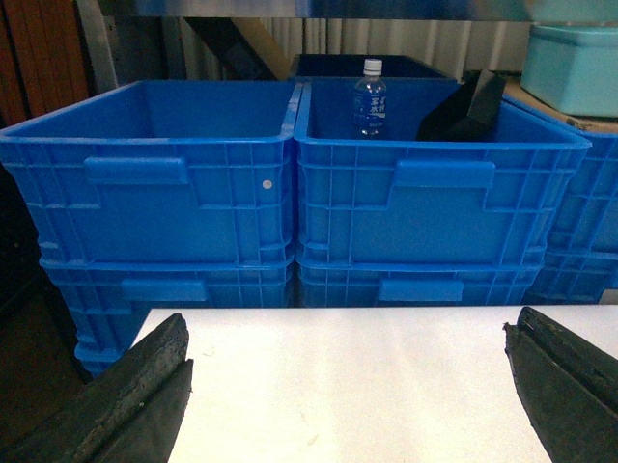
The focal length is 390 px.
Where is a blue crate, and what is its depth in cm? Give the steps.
Location: (170, 171)
Edge pixels: (9, 171), (291, 173)
Size in the image = √((291 − 9)² + (173 − 171)²) = 282 px
Actual size ≈ 30.3 cm
Depth = focal length × actual size ÷ size in the image = 390 × 30.3 ÷ 282 = 41.9 cm
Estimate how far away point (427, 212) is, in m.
0.441
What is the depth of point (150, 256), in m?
0.462
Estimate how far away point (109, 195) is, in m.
0.419
